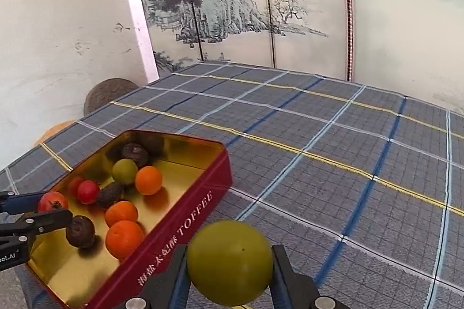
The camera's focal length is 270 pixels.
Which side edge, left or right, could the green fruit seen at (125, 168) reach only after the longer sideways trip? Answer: right
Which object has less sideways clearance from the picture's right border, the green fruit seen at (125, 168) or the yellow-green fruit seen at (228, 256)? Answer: the yellow-green fruit
